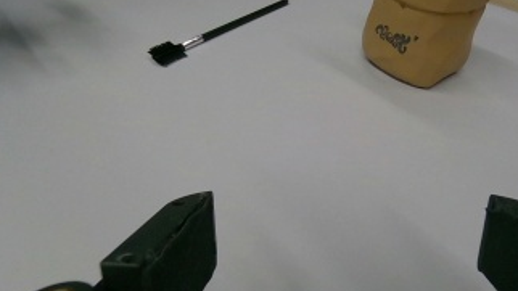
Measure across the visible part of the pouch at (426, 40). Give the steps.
True size ≈ 8.2 cm
Edges: (362, 40), (472, 40)
Apparent size = 472 − 362 = 110 px
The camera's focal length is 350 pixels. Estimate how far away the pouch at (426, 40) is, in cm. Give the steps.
Distance = focal length × true size / apparent size = 350 × 8.2 / 110 = 26.1 cm
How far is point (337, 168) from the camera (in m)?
0.22
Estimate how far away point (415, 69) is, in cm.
26.2
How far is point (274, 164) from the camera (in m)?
0.22
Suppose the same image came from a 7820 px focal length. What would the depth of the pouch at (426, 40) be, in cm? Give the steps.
Distance = focal length × true size / apparent size = 7820 × 8.2 / 110 = 582.9 cm
